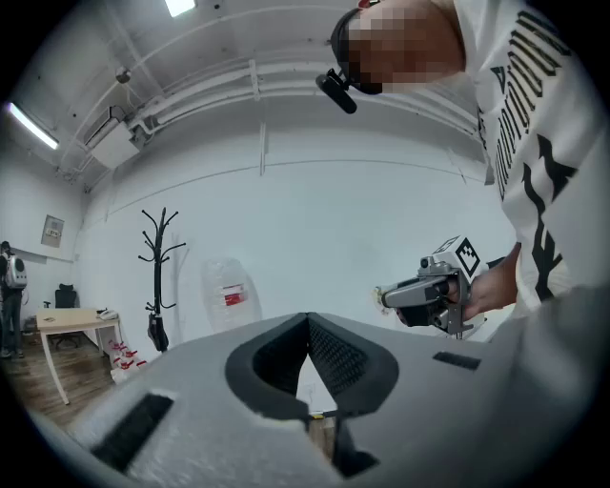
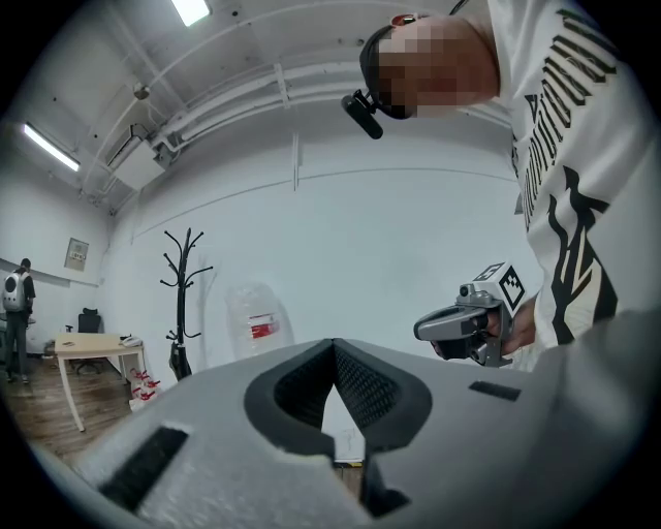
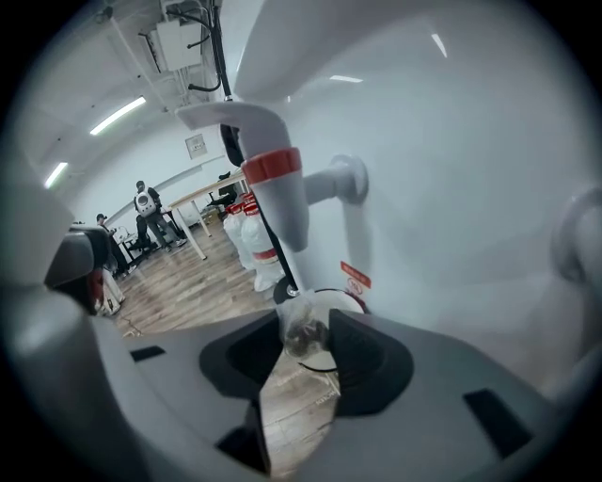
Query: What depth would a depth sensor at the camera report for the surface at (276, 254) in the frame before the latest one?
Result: 39.1 inches
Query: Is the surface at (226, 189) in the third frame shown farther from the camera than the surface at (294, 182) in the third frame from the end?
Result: Yes
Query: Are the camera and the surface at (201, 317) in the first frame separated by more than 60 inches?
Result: No
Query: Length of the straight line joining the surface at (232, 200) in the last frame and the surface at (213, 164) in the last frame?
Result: 49.1 inches
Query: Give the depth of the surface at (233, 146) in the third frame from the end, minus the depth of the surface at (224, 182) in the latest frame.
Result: -8.2 inches
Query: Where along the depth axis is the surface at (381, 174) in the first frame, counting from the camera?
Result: 44.2 inches
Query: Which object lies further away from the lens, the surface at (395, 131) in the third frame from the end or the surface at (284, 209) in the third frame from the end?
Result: The surface at (395, 131) in the third frame from the end
